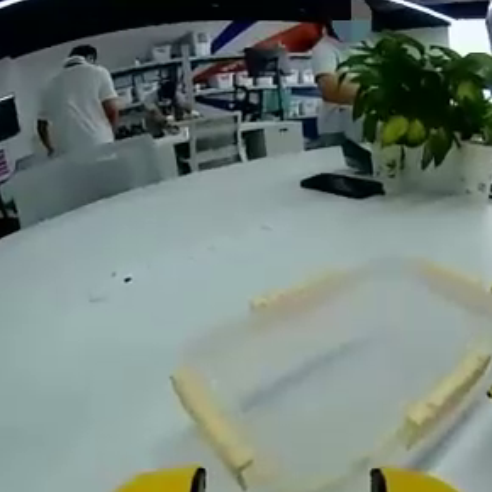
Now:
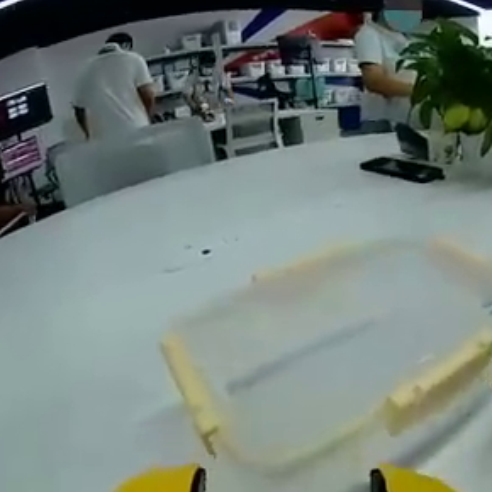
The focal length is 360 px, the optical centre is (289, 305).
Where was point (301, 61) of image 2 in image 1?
[268, 73]
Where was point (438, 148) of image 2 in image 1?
[380, 162]
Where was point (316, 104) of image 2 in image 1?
[282, 116]
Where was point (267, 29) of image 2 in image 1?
[236, 41]
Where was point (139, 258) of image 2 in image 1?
[72, 284]
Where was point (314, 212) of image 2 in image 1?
[241, 234]
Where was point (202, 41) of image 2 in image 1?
[172, 53]
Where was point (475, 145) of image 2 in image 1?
[417, 157]
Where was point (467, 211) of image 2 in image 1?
[398, 227]
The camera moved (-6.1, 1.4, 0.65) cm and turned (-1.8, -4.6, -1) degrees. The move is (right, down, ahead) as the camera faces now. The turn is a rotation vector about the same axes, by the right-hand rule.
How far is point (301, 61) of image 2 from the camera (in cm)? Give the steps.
Same point in image 1: (268, 73)
Lens distortion: too large to triangulate
Depth by eye ≈ 360.0 cm
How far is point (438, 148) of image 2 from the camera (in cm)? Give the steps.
Same point in image 1: (380, 162)
Lens distortion: too large to triangulate
Depth by eye ≈ 65.9 cm
